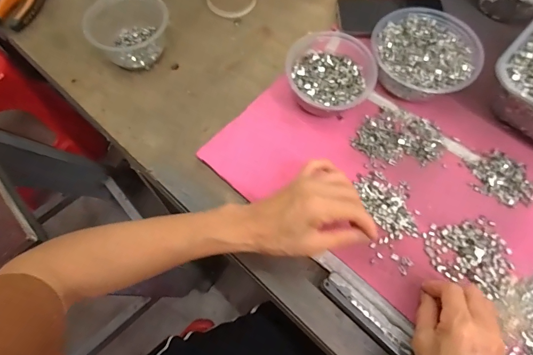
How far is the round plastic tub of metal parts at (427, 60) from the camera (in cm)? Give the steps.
Opposite edges: (371, 51), (484, 51)
Physical size ~ 15.2 cm
Size in the image = 484 - 371 = 113 px
Focal length ~ 360 px
Depth = focal length * physical size / size in the image = 360 * 15.2 / 113 = 48.4 cm
